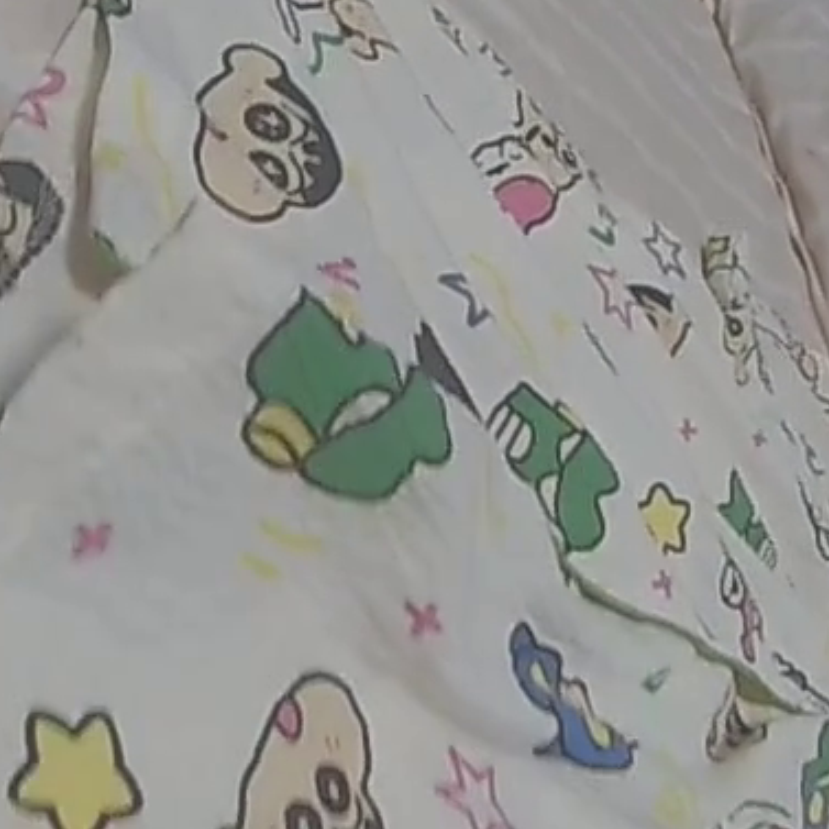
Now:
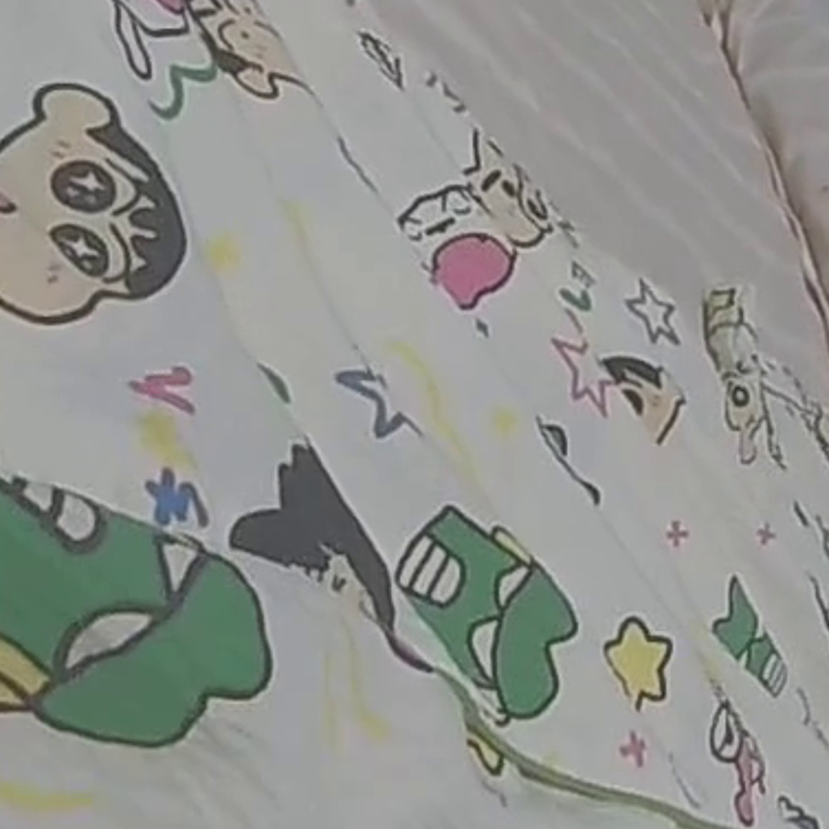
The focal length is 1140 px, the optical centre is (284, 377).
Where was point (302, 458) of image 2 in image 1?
[425, 332]
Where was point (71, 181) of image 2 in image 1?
[258, 118]
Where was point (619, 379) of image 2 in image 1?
[639, 301]
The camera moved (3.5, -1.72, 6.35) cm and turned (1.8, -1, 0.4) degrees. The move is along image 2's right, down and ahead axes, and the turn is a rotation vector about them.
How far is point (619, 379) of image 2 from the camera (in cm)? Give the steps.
Same point in image 1: (639, 301)
Lens distortion: too large to triangulate
Depth ≈ 37.0 cm
